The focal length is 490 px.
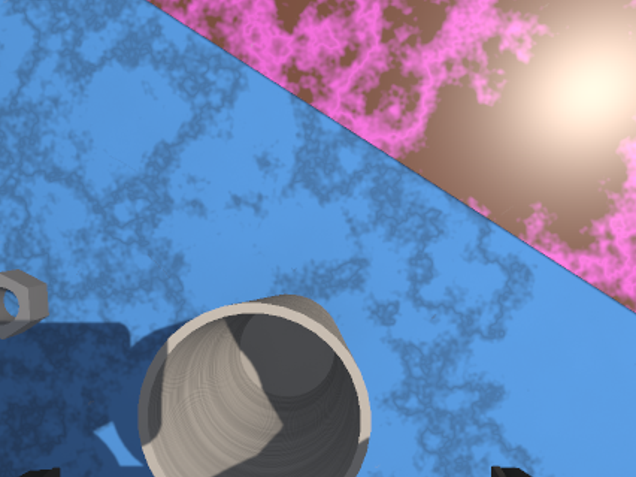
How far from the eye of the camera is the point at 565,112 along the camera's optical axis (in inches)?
8.33

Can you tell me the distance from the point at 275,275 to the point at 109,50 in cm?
12.7

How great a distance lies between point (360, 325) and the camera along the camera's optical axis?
0.224 m

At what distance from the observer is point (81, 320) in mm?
233

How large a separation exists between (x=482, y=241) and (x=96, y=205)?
0.177 m

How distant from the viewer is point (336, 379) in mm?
203

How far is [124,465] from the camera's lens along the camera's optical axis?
0.770ft

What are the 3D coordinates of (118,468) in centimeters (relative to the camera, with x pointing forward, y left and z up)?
(23.5, 9.3, -10.7)

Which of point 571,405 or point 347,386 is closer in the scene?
point 347,386

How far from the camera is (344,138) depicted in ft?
0.721

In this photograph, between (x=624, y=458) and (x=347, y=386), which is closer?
(x=347, y=386)

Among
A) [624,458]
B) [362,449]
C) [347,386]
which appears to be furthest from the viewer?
[624,458]

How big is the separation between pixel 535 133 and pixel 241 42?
0.137 meters

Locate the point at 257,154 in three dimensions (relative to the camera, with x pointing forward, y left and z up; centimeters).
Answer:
(22.3, 2.7, 3.8)

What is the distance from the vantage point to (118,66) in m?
0.225

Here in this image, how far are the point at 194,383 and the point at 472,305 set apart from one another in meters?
0.123

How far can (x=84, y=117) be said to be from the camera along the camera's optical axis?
0.228 meters
